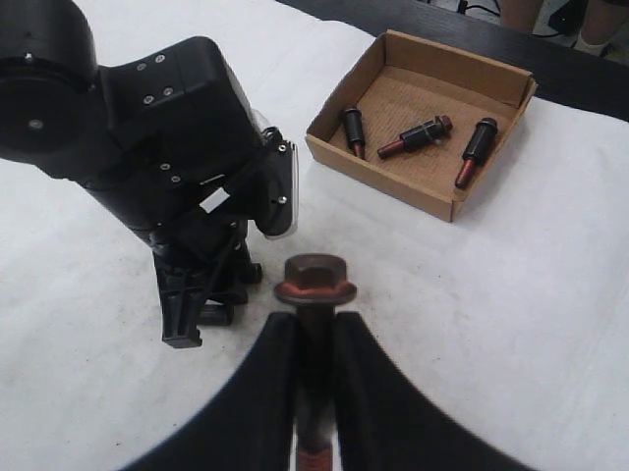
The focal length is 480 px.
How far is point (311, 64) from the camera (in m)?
0.55
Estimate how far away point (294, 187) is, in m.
0.32
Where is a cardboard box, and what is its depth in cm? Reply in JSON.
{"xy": [409, 78], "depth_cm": 50.8}
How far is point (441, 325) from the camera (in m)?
0.39
